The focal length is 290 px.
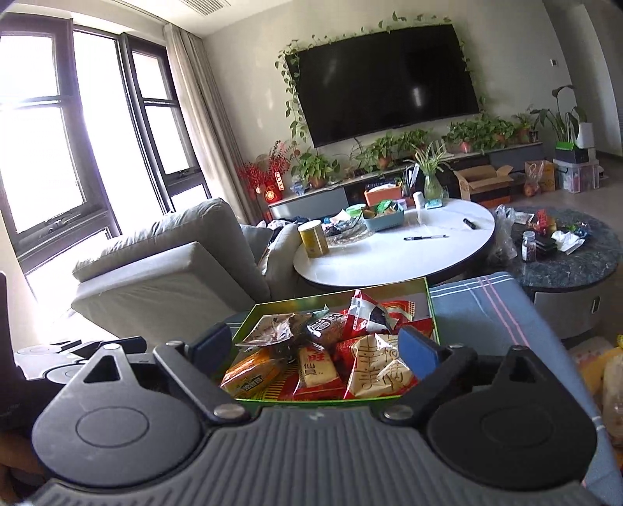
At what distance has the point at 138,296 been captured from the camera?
0.614m

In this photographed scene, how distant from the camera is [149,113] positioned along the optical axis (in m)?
1.754

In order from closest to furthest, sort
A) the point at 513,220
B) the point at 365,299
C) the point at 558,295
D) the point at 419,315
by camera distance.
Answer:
the point at 365,299 < the point at 419,315 < the point at 558,295 < the point at 513,220

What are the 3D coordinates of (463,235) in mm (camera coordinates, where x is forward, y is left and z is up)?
(826, -464, 74)

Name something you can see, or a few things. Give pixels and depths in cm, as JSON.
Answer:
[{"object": "red-and-gold pouch", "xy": [378, 370], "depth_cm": 27.4}]

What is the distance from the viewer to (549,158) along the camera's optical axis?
1.986 meters

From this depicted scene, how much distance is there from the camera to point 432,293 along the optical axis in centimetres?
45.4

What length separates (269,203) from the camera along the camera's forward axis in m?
2.546

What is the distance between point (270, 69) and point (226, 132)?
28.53 inches

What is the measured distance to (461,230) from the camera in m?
0.864

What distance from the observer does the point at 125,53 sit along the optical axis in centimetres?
138.9

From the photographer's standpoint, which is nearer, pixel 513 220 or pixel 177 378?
pixel 177 378

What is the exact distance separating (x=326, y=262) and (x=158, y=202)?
4.718 ft

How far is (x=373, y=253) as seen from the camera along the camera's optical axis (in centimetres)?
92.3

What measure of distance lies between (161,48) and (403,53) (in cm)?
219.2

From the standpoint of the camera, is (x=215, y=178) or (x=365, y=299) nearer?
(x=365, y=299)

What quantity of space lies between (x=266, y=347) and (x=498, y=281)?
378 millimetres

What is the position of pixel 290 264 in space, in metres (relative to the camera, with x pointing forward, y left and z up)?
(1.041, 0.090, -0.021)
